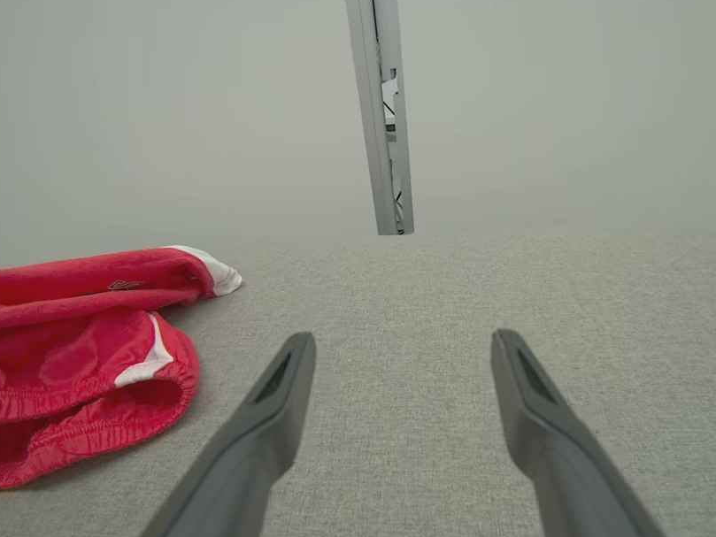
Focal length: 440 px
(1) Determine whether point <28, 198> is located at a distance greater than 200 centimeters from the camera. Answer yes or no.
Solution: no
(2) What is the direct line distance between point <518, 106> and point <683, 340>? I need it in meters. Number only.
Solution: 0.50
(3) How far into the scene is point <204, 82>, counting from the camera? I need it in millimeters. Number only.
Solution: 713
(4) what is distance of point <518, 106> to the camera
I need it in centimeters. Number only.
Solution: 65
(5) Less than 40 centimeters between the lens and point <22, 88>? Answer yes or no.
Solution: no
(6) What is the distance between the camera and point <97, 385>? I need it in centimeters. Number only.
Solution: 24
